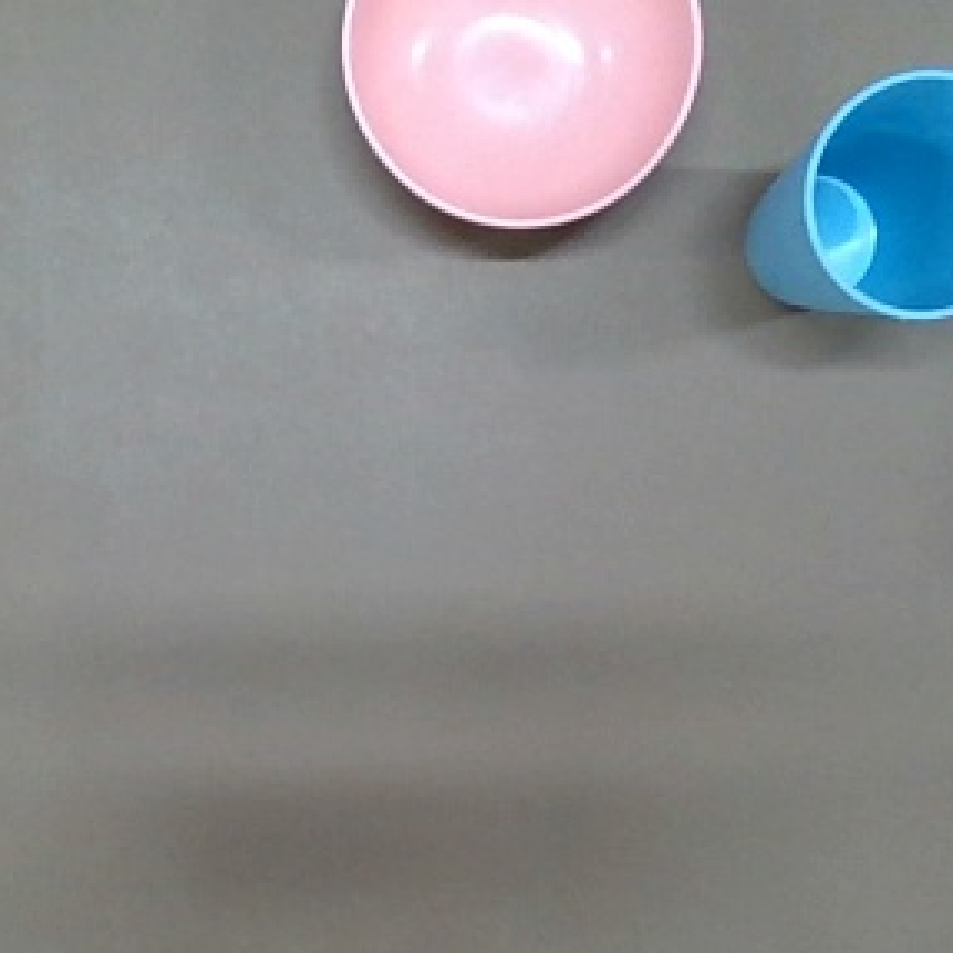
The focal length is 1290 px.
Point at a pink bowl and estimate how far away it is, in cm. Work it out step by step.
Location: (522, 24)
Edges: (343, 43), (702, 43)
Size in pixels = 702 − 343 = 359 px
Real size ≈ 13.6 cm
Depth = focal length × real size ÷ size in pixels = 1290 × 13.6 ÷ 359 = 48.9 cm
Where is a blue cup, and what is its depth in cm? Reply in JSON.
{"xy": [914, 207], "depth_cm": 50.6}
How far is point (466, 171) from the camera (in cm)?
52.1
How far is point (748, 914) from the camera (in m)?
0.569
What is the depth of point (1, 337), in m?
0.547
